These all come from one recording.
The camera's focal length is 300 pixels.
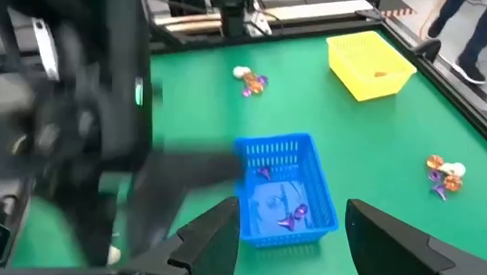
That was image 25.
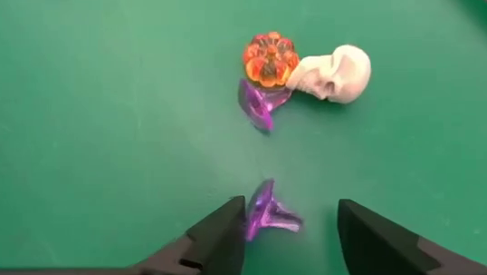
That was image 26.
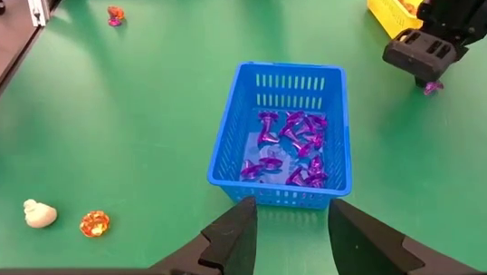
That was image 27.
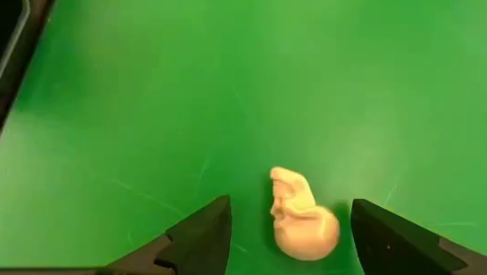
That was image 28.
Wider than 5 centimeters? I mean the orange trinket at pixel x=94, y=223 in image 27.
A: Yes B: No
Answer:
B
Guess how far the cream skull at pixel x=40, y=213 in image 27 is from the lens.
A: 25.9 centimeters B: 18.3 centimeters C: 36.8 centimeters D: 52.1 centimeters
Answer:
A
